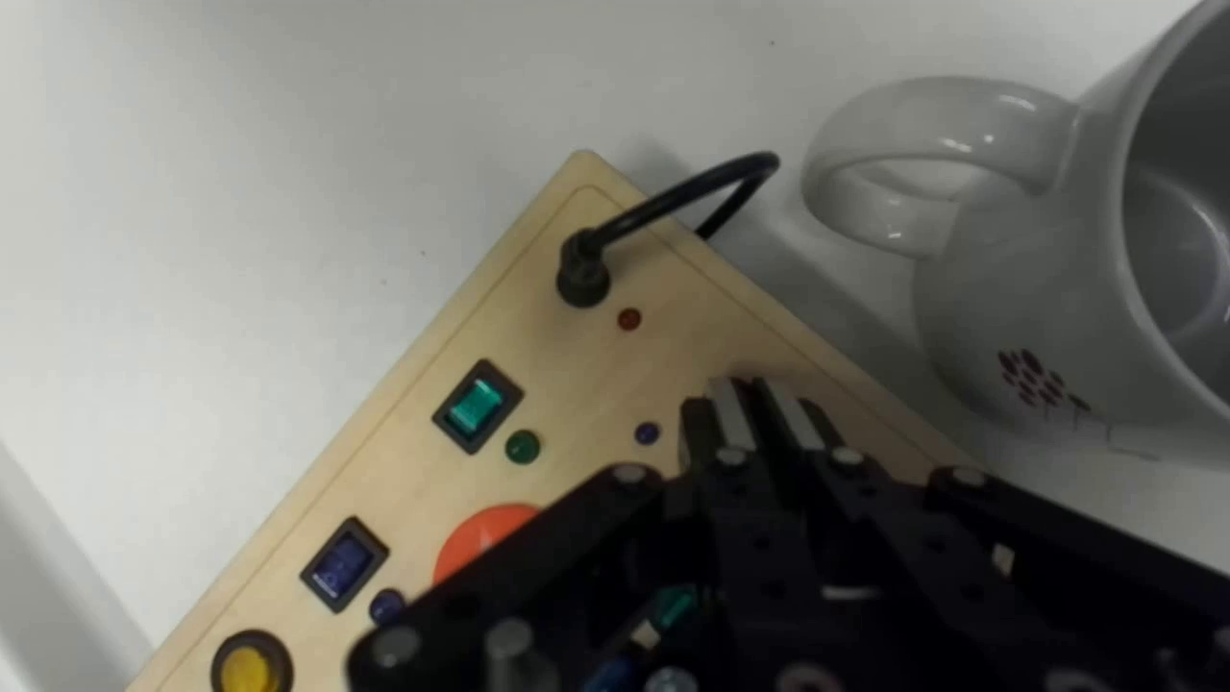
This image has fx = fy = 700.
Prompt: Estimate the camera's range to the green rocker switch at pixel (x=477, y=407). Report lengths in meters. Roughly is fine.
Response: 0.18 m

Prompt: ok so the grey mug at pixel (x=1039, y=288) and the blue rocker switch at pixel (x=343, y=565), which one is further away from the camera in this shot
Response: The blue rocker switch

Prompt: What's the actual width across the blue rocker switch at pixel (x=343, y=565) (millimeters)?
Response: 14 mm

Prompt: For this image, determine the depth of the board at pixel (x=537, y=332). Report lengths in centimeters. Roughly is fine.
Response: 17 cm

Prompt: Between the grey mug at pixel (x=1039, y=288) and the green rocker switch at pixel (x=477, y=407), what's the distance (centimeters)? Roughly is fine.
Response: 12 cm

